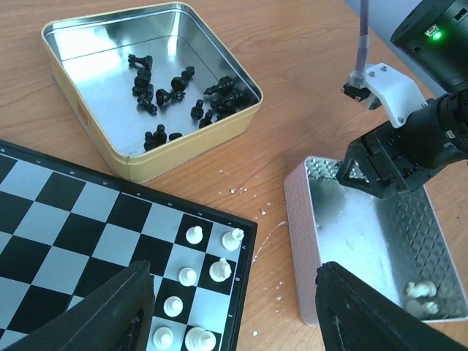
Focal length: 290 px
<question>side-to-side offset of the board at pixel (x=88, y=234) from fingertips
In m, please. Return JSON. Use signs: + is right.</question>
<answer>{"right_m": -0.129}</answer>
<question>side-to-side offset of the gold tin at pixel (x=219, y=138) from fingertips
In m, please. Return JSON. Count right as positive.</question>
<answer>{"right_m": -0.018}</answer>
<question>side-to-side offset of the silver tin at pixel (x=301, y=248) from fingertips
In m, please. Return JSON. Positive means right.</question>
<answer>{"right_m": 0.069}</answer>
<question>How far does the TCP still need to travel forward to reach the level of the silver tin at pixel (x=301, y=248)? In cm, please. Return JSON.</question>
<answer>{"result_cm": 16.7}</answer>
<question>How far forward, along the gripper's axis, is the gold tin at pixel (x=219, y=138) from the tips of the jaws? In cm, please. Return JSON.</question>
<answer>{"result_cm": 24.8}</answer>
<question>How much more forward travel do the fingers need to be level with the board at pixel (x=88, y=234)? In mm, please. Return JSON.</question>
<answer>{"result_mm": 132}</answer>
